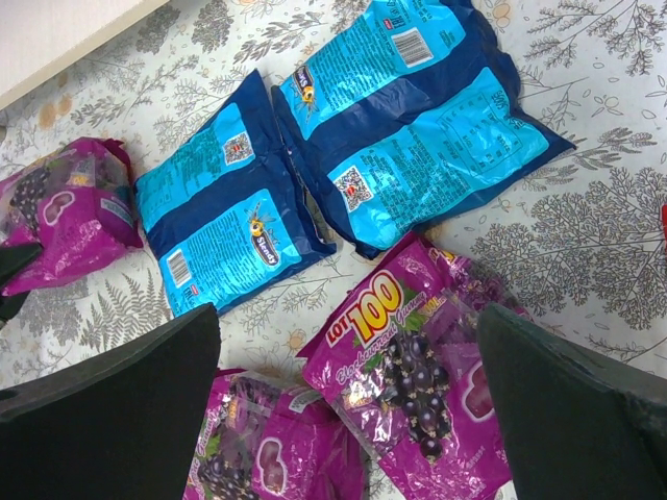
(1) To tow the grape candy bag at (65, 203) toward the nearer side edge of the picture, do you pull it right?
Solution: no
(2) With columns numbered from the right edge, is the column shift that would bring the grape candy bag at (65, 203) to the centre negative or positive?
Solution: negative
